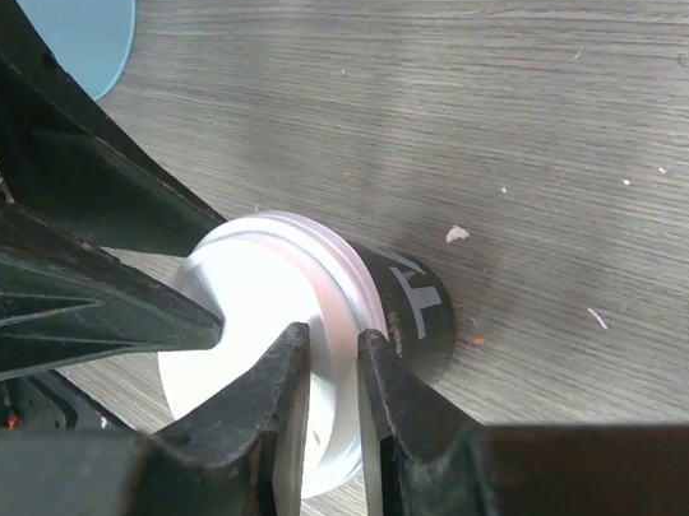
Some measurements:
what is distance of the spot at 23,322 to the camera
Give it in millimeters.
163 millimeters

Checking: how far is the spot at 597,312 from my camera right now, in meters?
0.205 meters

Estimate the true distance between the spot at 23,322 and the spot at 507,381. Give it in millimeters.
177 millimeters

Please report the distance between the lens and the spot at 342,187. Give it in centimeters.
26.9 centimeters

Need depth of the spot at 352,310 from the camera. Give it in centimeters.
15.3 centimeters

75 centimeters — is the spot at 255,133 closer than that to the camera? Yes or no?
yes

